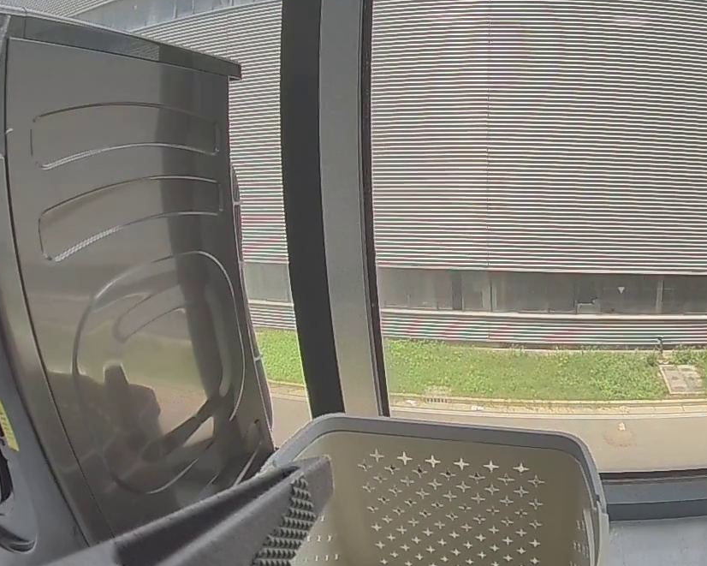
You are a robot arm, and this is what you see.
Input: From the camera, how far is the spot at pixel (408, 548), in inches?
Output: 26.4 inches
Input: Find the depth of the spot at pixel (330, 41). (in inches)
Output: 24.1 inches
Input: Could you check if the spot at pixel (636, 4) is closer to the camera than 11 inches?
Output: no
